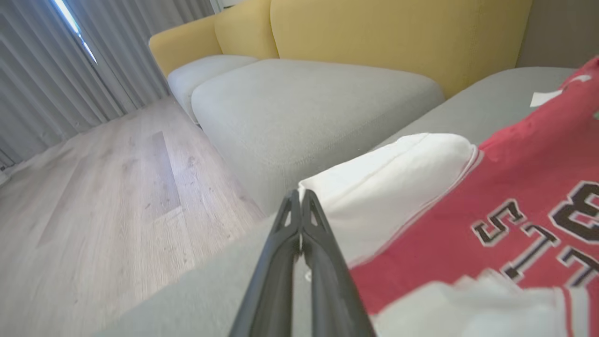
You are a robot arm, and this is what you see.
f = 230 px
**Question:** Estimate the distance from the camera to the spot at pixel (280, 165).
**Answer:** About 48.0 cm.

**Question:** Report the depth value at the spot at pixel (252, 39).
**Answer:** 155.8 cm.

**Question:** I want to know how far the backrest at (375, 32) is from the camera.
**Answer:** Depth: 76.0 cm.

